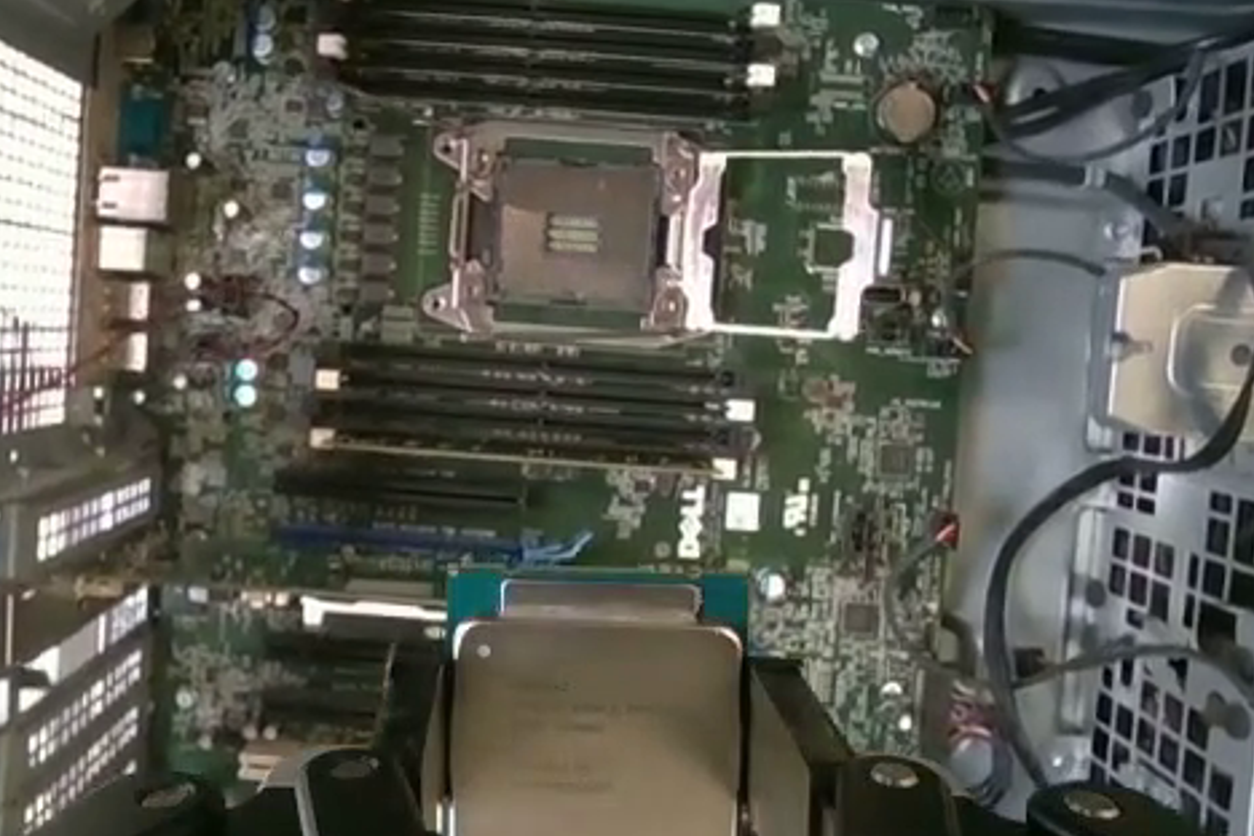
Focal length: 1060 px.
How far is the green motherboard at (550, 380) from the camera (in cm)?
38.2
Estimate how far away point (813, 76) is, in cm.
37.6
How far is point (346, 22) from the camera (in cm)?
36.8
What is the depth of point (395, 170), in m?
0.38
